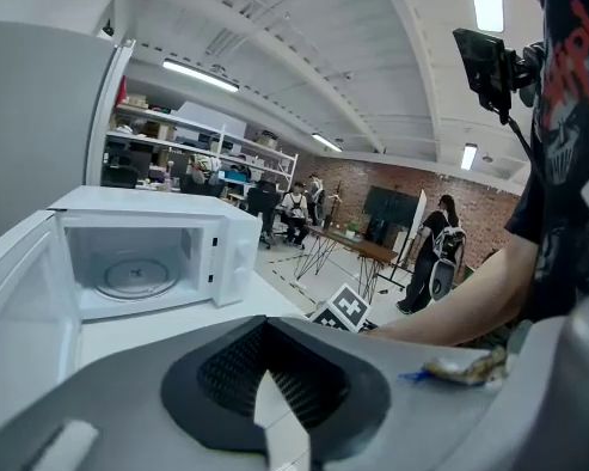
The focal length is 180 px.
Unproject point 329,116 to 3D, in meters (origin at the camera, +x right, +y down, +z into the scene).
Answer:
(0.787, -2.600, 3.473)

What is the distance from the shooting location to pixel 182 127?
2594mm

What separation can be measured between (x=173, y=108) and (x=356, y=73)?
3.858 meters

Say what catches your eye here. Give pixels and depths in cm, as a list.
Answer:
- microwave (158, 239): 47.8 cm

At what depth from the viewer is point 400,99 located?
2.134 m

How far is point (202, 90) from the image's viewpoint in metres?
2.583

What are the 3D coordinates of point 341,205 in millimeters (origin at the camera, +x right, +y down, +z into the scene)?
(1304, -844, 4911)

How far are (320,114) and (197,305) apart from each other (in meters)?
4.264

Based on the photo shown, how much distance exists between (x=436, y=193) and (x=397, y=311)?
3.092m

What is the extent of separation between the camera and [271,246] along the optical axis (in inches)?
126.96

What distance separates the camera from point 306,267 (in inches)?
109.00

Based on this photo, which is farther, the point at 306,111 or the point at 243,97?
the point at 306,111

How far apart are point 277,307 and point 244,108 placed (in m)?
4.207

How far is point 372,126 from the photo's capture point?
3352 mm

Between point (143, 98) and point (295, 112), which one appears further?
point (295, 112)

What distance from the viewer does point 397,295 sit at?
2498mm

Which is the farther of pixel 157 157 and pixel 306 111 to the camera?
pixel 306 111

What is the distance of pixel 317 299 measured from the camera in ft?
6.599
